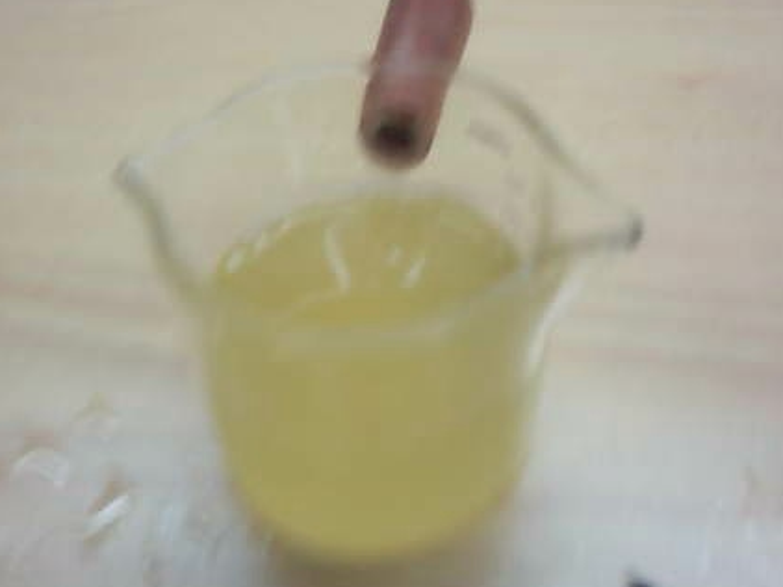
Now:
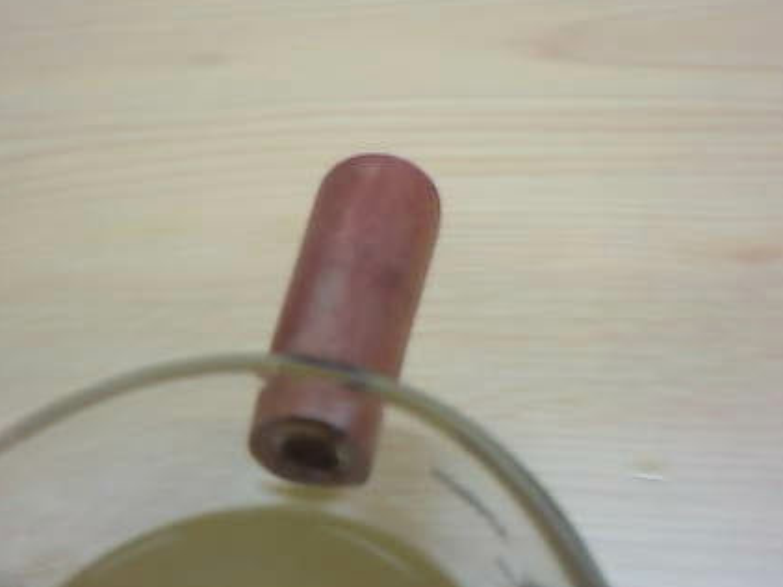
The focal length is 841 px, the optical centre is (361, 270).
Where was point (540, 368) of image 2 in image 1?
[531, 150]
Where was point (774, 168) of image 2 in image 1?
[710, 33]
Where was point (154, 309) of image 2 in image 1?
[251, 110]
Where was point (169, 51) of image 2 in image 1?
out of view
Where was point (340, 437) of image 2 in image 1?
[412, 118]
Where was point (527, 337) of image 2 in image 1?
[523, 132]
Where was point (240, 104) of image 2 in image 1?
out of view
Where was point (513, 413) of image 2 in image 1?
[510, 175]
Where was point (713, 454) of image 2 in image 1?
[644, 198]
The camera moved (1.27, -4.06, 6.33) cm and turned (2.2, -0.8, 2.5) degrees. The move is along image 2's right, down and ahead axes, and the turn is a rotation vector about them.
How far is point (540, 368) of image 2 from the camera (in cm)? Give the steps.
Same point in image 1: (531, 150)
Lens distortion: small
Without the rotation = (531, 150) rotated by (-2.2, 0.8, -2.5) degrees = (538, 175)
Disparity in y = 175 - 368 = -193 px
Pixels from centre = 175 - 270 = -95 px
Depth = (focal length * move down - pixels from centre * move ahead) / disparity = (841 * (-4.06) - (-95) * 6.33) / (-193) = (-3414.46 - (-601.35)) / (-193) = -2813.11 / (-193) = 14.6 cm
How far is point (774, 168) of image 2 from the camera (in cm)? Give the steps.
Same point in image 1: (710, 33)
Lens distortion: small
Without the rotation = (710, 33) rotated by (-2.2, 0.8, -2.5) degrees = (710, 51)
Disparity in y = 51 - 168 = -117 px
Pixels from centre = 51 - 270 = -219 px
Depth = (focal length * move down - pixels from centre * move ahead) / disparity = (841 * (-4.06) - (-219) * 6.33) / (-117) = (-3414.46 - (-1386.27)) / (-117) = -2028.19 / (-117) = 17.3 cm
